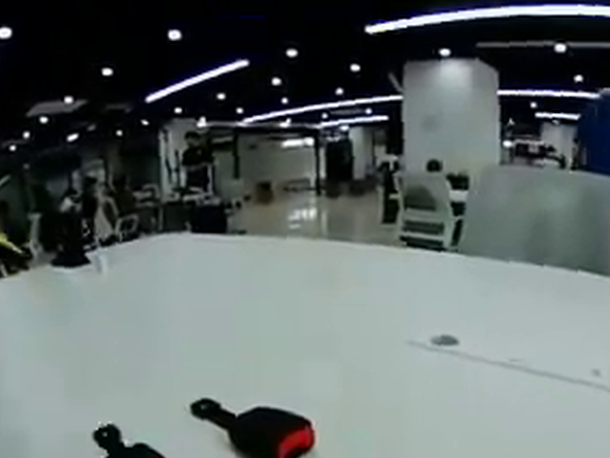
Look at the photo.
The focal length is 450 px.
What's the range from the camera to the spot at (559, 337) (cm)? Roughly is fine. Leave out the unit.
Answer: 46
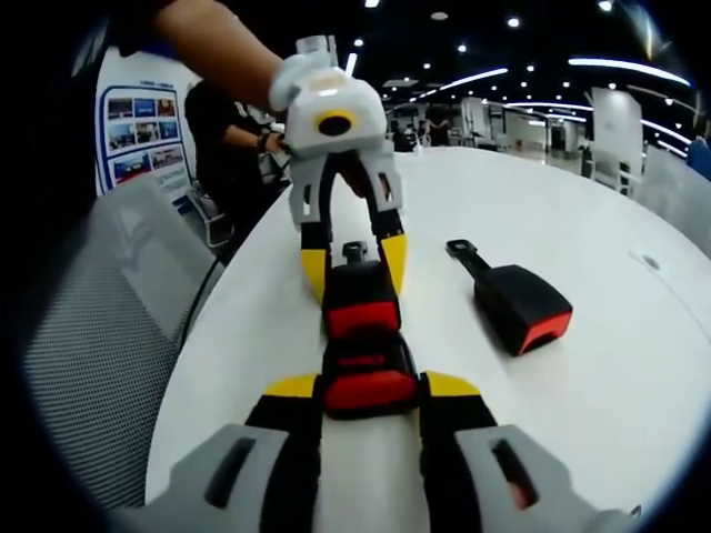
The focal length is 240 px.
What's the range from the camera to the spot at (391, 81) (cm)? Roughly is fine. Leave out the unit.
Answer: 471
